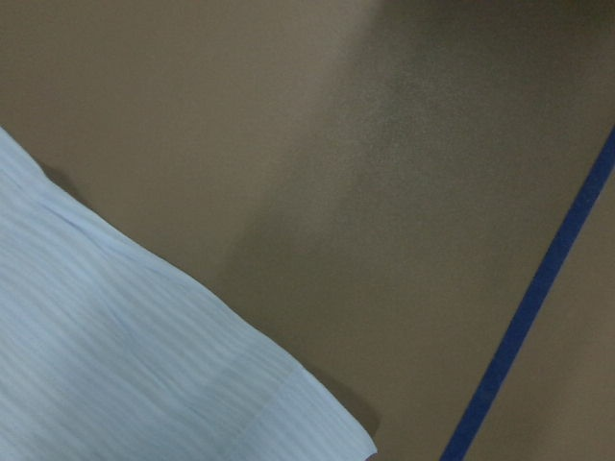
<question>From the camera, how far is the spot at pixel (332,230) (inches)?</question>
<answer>8.7in or so.</answer>
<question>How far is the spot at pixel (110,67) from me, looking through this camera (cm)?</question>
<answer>I'd say 22.5cm.</answer>
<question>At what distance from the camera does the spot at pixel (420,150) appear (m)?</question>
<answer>About 0.226m.</answer>
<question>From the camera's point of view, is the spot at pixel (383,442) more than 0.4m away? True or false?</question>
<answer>False.</answer>
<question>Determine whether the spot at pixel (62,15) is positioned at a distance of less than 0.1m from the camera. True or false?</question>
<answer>False.</answer>
